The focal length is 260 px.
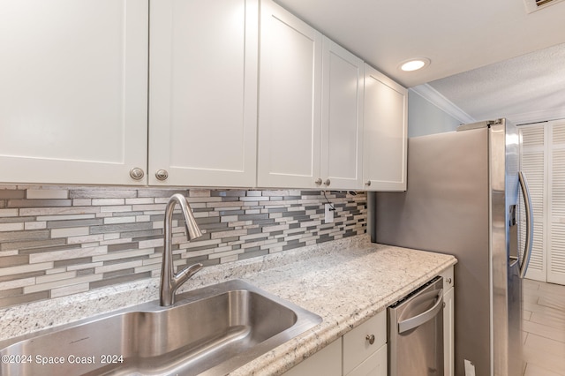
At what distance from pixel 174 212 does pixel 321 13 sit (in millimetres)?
1130

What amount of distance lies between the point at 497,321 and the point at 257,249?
1527 mm

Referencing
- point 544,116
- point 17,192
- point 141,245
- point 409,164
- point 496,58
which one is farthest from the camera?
point 544,116

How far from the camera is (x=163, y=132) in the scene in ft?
2.71

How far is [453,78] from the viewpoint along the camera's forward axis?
2545 millimetres

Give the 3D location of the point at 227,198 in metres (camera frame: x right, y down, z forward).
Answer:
(-0.28, 0.05, 1.34)

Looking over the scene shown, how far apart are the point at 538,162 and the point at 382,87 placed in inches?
137

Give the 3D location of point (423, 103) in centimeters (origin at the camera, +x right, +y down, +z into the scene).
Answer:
(149, -89, 279)

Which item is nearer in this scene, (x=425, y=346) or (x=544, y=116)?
(x=425, y=346)

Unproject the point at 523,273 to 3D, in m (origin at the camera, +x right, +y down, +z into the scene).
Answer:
(1.66, 0.59, 1.81)

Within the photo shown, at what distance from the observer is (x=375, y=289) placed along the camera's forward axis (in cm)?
118

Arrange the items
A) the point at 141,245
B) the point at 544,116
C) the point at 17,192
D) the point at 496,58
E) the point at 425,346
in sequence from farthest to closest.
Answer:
the point at 544,116 > the point at 496,58 > the point at 425,346 > the point at 141,245 > the point at 17,192

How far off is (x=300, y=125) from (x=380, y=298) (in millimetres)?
823

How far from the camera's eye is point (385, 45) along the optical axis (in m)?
1.45

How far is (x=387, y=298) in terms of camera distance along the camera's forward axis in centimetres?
110

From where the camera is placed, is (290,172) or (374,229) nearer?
(290,172)

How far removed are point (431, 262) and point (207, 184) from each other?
1.44m

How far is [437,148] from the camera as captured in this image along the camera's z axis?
73.2 inches

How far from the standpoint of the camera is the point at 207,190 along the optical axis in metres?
1.27

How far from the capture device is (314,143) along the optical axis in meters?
1.28

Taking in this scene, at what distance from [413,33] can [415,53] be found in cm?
21

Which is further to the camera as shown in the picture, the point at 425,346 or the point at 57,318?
the point at 425,346

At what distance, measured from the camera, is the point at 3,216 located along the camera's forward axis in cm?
83
